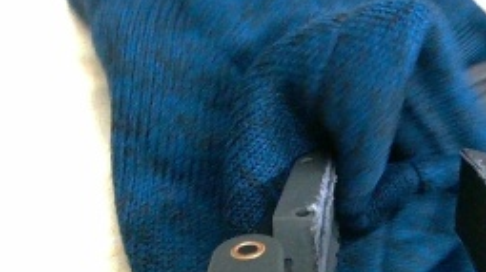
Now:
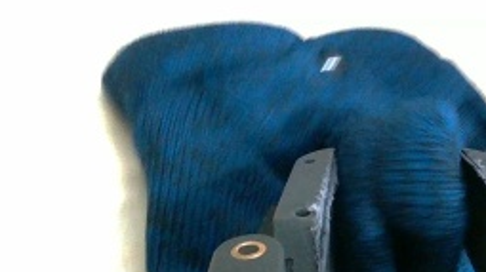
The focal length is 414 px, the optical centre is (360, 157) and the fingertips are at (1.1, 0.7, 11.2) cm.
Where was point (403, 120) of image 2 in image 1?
[432, 46]
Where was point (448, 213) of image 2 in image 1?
[484, 123]
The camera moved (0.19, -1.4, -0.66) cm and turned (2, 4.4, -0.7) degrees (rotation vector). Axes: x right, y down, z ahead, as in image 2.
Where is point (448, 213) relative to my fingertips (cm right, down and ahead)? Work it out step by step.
In image 1: (484, 123)
Lens distortion: small
Corrected for the turn = (484, 123) rotated by (-2, -4.4, 0.7) degrees = (450, 139)
Shift in y = 139 - 213 = -74 px
Pixels from centre = 139 - 157 = -18 px
Depth = (focal length * move down - pixels from centre * move ahead) / shift = (414 * (-1.4) - (-18) * (-0.66)) / (-74) = (-579.6 - 11.88) / (-74) = -591.48 / (-74) = 8.0 cm
Right of the camera = (x - centre x) * depth / focal length = (448 - 360) * 8.0 / 414 = 1.7 cm
Down from the camera = (y - centre y) * depth / focal length = (213 - 157) * 8.0 / 414 = 1.1 cm
From the fingertips = (right, down, depth) - fingertips = (1.7, 1.1, 8.0) - (1.1, 0.7, 11.2) = (0.6, 0.4, -3.2) cm
Would closing now pinch that exact spot? maybe
